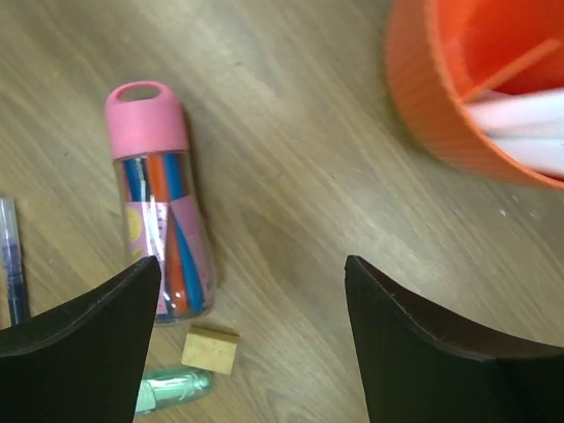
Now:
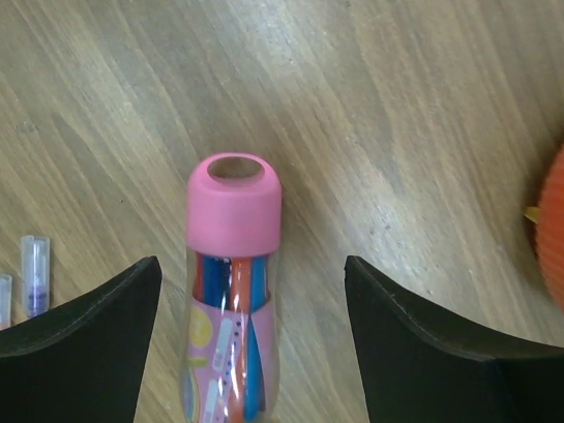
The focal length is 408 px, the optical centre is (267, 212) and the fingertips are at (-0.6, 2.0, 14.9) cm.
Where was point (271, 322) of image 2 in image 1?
[194, 213]
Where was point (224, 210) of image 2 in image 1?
[133, 117]
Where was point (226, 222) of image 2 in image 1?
[134, 126]
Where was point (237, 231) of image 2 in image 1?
[144, 131]
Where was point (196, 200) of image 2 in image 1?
[111, 118]
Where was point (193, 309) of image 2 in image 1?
[126, 211]
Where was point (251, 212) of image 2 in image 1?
[153, 115]
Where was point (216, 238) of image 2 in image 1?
[129, 141]
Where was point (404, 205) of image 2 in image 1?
[290, 106]
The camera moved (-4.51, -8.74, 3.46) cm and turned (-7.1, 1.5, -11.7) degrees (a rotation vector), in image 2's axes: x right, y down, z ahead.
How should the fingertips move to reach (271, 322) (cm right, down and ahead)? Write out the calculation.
Match in image 1: (194, 213)
Lens distortion: small
With the camera's turn undone = (194, 213) rotated by (7.1, -1.5, 11.7) degrees = (189, 146)
Disparity in y = 146 - 322 = -176 px
Pixels from centre = 146 - 212 = -66 px
Depth = (focal length × move down - pixels from centre × move ahead) / disparity = (408 × (-8.74) - (-66) × 3.46) / (-176) = (-3565.92 - (-228.36)) / (-176) = -3337.56 / (-176) = 19.0 cm
Right of the camera = (x - centre x) × depth / focal length = (271 - 267) × 19.0 / 408 = 0.2 cm
Down from the camera = (y - centre y) × depth / focal length = (322 - 212) × 19.0 / 408 = 5.1 cm
Offset = (right, down, depth) - fingertips = (0.2, 5.1, 19.0) - (-0.6, 2.0, 14.9) = (0.8, 3.1, 4.1) cm
Between the fingers? no
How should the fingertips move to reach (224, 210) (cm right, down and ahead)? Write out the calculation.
Match in image 1: (133, 117)
Lens distortion: small
With the camera's turn undone = (133, 117) rotated by (7.1, -1.5, 11.7) degrees = (144, 33)
Disparity in y = 33 - 210 = -177 px
Pixels from centre = 33 - 212 = -179 px
Depth = (focal length × move down - pixels from centre × move ahead) / disparity = (408 × (-8.74) - (-179) × 3.46) / (-177) = (-3565.92 - (-619.34)) / (-177) = -2946.58 / (-177) = 16.6 cm
Right of the camera = (x - centre x) × depth / focal length = (224 - 267) × 16.6 / 408 = -1.7 cm
Down from the camera = (y - centre y) × depth / focal length = (210 - 212) × 16.6 / 408 = -0.1 cm
Offset = (right, down, depth) - fingertips = (-1.7, -0.1, 16.6) - (-0.6, 2.0, 14.9) = (-1.1, -2.1, 1.7) cm
Between the fingers? no
